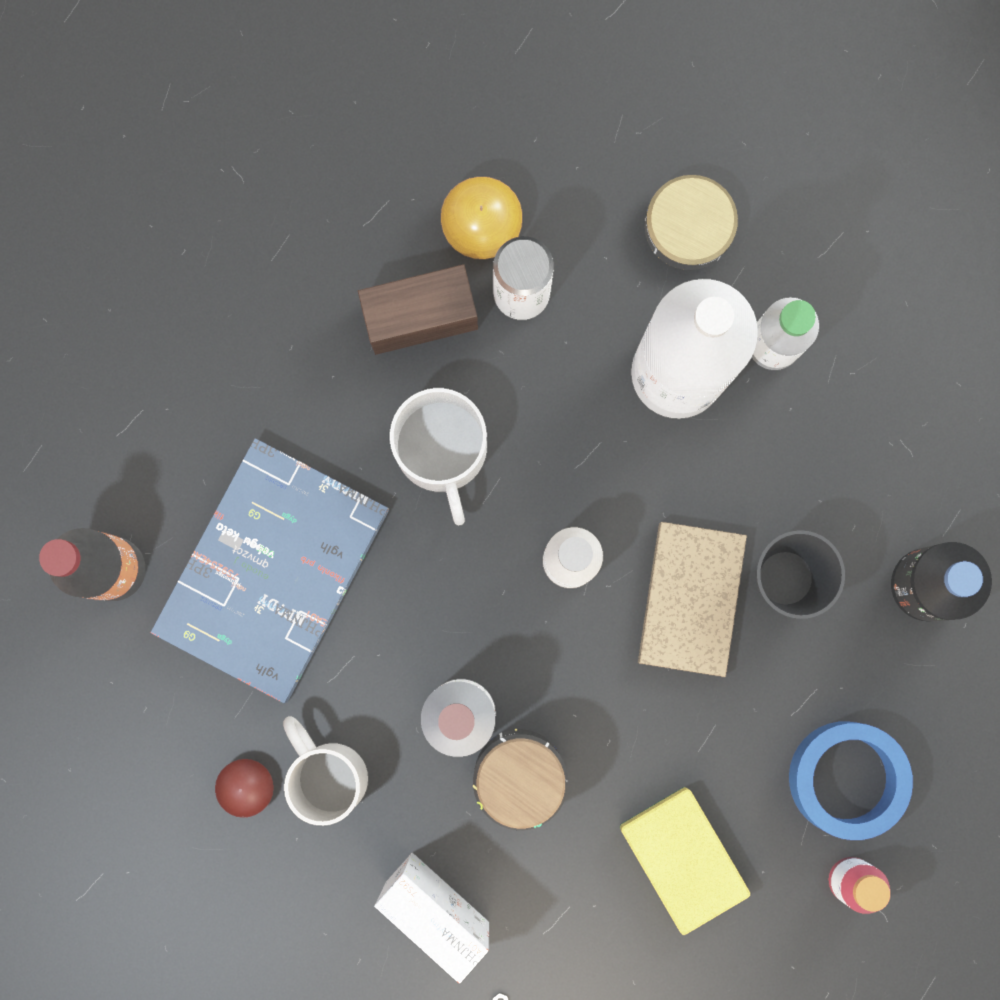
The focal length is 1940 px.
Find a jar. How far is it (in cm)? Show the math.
Position in the image: (520, 780)
Opposite edges: (520, 729), (520, 829)
Size in pixels = 829 − 729 = 100 px
True size ≈ 8.7 cm
Distance from the camera = focal length × true size ÷ size in pixels = 1940 × 8.7 ÷ 100 = 168.8 cm
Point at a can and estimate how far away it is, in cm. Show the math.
Position in the image: (691, 222)
Opposite edges: (670, 264), (712, 180)
Size in pixels = √((712 − 670)² + (264 − 180)²) = 94 px
True size ≈ 8.8 cm
Distance from the camera = focal length × true size ÷ size in pixels = 1940 × 8.8 ÷ 94 = 181.6 cm
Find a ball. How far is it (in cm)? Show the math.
Position in the image: (244, 788)
Opposite edges: (223, 808), (264, 767)
Size in pixels = √((264 − 223)² + (808 − 767)²) = 58 px
True size ≈ 5.2 cm
Distance from the camera = focal length × true size ÷ size in pixels = 1940 × 5.2 ÷ 58 = 173.9 cm
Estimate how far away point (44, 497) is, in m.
1.82
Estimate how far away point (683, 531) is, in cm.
179.0
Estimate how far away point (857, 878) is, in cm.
170.7
